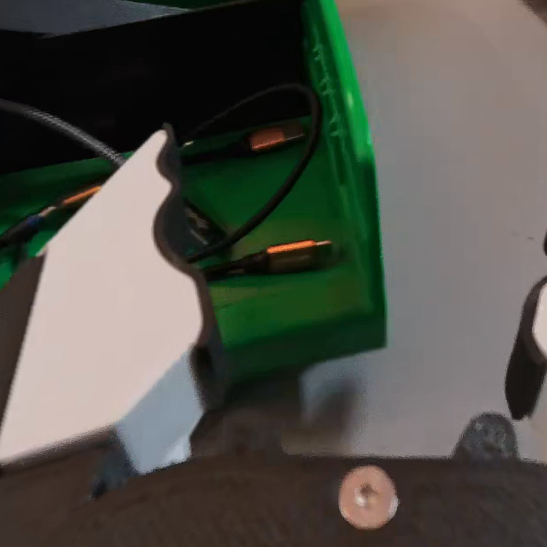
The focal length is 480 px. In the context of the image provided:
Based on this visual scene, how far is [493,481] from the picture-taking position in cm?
5.4

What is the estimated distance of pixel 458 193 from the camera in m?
0.219

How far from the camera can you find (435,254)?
0.680 ft

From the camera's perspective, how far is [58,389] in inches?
2.99

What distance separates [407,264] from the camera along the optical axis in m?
0.209

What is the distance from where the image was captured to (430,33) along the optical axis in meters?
0.292

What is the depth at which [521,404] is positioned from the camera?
7.8 cm

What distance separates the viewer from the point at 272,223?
23.6cm

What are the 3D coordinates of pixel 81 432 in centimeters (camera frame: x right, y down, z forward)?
(-2.2, 1.7, 7.1)

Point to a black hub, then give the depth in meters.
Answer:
[33, 4], 0.217 meters

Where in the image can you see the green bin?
(350, 212)
